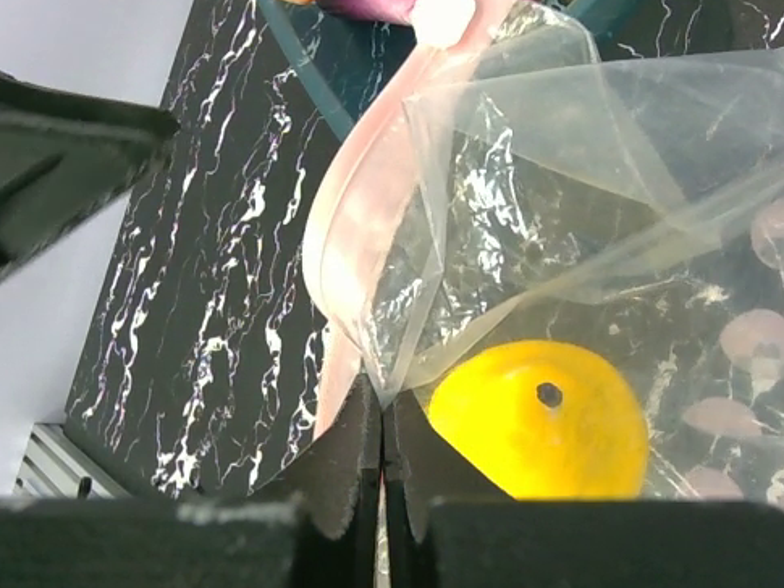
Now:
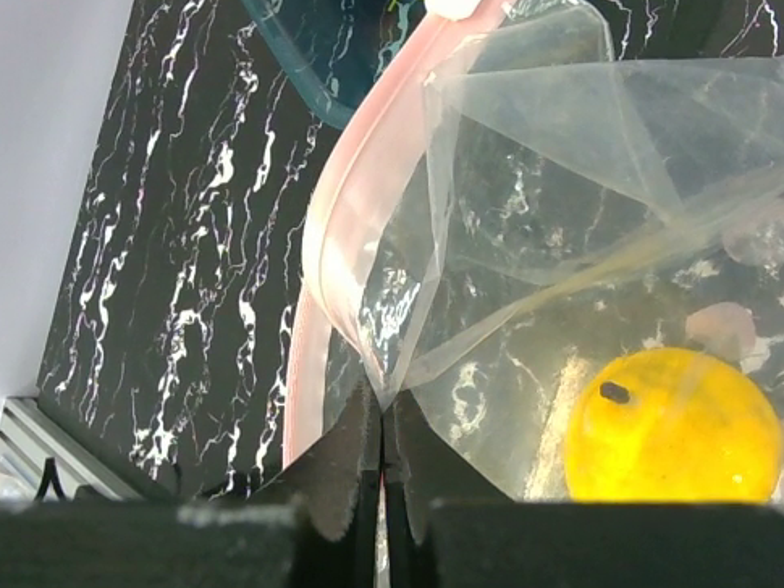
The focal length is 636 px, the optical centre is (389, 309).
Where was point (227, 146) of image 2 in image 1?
[259, 182]
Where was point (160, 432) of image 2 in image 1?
[183, 456]
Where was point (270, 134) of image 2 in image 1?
[301, 171]
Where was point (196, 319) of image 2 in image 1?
[223, 345]
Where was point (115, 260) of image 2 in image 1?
[147, 290]
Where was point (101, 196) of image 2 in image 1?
[136, 230]
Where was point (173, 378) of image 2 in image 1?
[199, 403]
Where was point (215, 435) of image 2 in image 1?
[237, 458]
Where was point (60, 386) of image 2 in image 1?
[87, 412]
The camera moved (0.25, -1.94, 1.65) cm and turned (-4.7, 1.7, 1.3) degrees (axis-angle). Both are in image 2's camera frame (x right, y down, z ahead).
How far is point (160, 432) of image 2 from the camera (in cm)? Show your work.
Match in image 1: (183, 456)
Lens distortion: small
With the camera's turn undone = (183, 456) rotated by (4.7, -1.7, -1.3) degrees = (168, 408)
Parallax in y = 408 - 432 = -24 px
Pixels from centre = 408 - 309 = 99 px
Depth = (focal length × move down - pixels from centre × move ahead) / parallax = (636 × (-1.94) - 99 × 1.65) / (-24) = (-1233.84 - 163.35) / (-24) = -1397.19 / (-24) = 58.2 cm
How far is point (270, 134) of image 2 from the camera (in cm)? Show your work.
Match in image 1: (301, 171)
Lens distortion: small
With the camera's turn undone = (301, 171) rotated by (4.7, -1.7, -1.3) degrees = (276, 117)
Parallax in y = 117 - 134 = -17 px
Pixels from centre = 117 - 309 = -192 px
Depth = (focal length × move down - pixels from centre × move ahead) / parallax = (636 × (-1.94) - (-192) × 1.65) / (-17) = (-1233.84 - (-316.8)) / (-17) = -917.04 / (-17) = 53.9 cm
